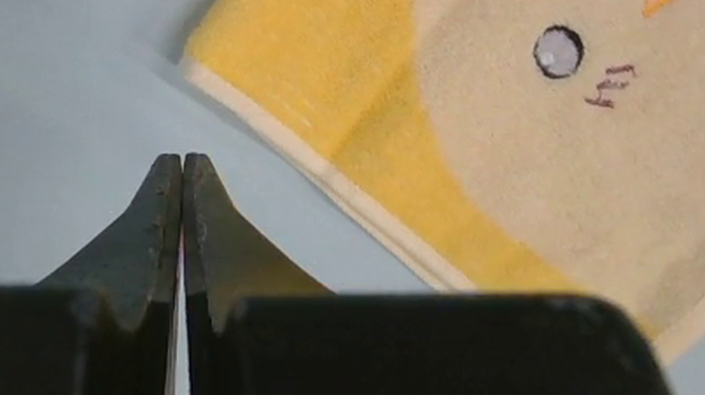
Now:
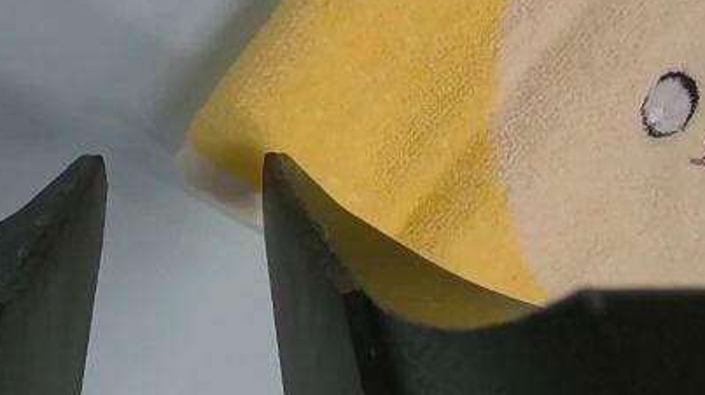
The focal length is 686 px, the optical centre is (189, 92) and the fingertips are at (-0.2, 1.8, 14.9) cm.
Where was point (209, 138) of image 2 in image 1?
[198, 48]
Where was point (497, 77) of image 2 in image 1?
[414, 23]
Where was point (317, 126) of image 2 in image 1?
[274, 45]
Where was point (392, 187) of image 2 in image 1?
[338, 101]
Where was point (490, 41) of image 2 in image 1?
out of view
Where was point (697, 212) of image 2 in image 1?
[598, 145]
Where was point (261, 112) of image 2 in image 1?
[232, 30]
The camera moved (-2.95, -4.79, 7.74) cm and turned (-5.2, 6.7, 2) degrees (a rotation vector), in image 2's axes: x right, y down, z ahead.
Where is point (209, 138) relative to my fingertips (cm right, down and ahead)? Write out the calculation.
In image 1: (198, 48)
Lens distortion: small
Without the rotation = (198, 48) rotated by (5.2, -6.7, -2) degrees = (114, -14)
Parallax in y = -14 - 138 = -152 px
Pixels from centre = -14 - 92 = -106 px
Depth = (focal length × move down - pixels from centre × move ahead) / parallax = (686 × (-4.79) - (-106) × 7.74) / (-152) = (-3285.94 - (-820.44)) / (-152) = -2465.5 / (-152) = 16.2 cm
Right of the camera = (x - centre x) × depth / focal length = (209 - 189) × 16.2 / 686 = 0.5 cm
Down from the camera = (y - centre y) × depth / focal length = (138 - 92) × 16.2 / 686 = 1.1 cm
From the fingertips = (right, down, depth) - fingertips = (0.5, 1.1, 16.2) - (-0.2, 1.8, 14.9) = (0.7, -0.7, 1.3) cm
Between the fingers? maybe
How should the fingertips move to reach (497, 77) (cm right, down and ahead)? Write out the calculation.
In image 1: (414, 23)
Lens distortion: small
Without the rotation = (414, 23) rotated by (5.2, -6.7, -2) degrees = (327, -44)
Parallax in x = 327 - 497 = -170 px
Pixels from centre = 327 - 189 = 138 px
Depth = (focal length × move right - pixels from centre × move ahead) / parallax = (686 × (-2.95) - 138 × 7.74) / (-170) = (-2023.7 - 1068.12) / (-170) = -3091.82 / (-170) = 18.2 cm
Right of the camera = (x - centre x) × depth / focal length = (497 - 189) × 18.2 / 686 = 8.2 cm
Down from the camera = (y - centre y) × depth / focal length = (77 - 92) × 18.2 / 686 = -0.4 cm
From the fingertips = (right, down, depth) - fingertips = (8.2, -0.4, 18.2) - (-0.2, 1.8, 14.9) = (8.4, -2.2, 3.3) cm
Between the fingers? no
